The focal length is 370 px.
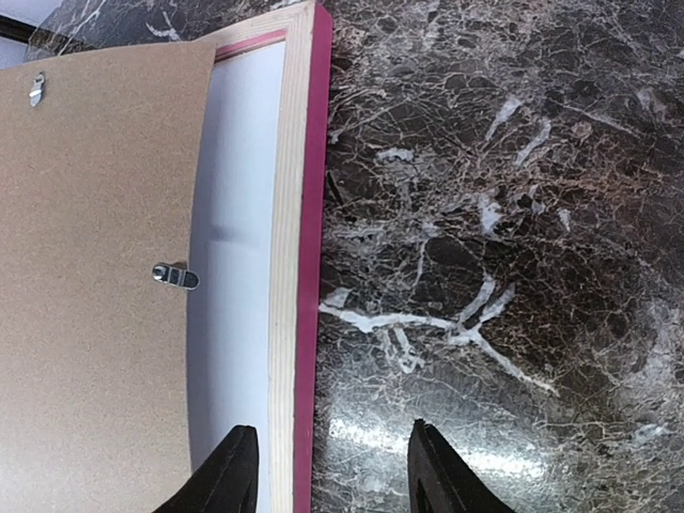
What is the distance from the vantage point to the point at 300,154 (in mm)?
150

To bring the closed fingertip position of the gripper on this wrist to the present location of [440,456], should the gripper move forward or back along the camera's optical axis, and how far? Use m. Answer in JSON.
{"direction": "back", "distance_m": 0.020}

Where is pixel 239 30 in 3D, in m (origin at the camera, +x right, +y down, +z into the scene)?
(-0.050, -0.122, 0.167)

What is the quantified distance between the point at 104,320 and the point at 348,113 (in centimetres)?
15.1

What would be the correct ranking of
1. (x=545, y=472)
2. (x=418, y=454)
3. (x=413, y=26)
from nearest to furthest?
(x=418, y=454) → (x=545, y=472) → (x=413, y=26)

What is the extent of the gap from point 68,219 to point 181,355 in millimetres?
87

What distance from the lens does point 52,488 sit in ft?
0.450

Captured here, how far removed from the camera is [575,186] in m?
0.118

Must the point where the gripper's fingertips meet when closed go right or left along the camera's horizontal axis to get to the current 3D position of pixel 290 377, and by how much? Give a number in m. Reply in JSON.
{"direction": "left", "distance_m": 0.019}

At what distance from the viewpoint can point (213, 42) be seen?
0.581 ft

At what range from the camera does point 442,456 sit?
0.241 feet

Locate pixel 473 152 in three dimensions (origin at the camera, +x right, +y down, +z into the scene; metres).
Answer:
(0.057, -0.042, 0.136)

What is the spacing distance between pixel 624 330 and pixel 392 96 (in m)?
0.139

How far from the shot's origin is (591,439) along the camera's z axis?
0.113 metres

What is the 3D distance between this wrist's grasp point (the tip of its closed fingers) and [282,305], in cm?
7.3

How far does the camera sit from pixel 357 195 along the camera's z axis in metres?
0.159

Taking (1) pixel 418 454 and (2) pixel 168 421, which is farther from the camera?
(2) pixel 168 421

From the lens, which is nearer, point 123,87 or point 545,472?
point 545,472

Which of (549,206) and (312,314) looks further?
(312,314)

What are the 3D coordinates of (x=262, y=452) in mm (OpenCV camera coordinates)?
(-38, 105, 177)

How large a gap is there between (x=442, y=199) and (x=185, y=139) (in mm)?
120

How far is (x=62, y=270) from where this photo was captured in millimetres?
146

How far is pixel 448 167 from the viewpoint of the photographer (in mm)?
141

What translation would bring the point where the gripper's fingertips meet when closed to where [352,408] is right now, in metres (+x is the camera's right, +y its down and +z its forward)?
(0.009, 0.019, 0.068)

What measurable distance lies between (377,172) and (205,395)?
0.152m

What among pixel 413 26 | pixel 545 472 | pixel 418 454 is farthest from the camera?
pixel 413 26

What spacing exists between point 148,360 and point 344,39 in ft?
0.600
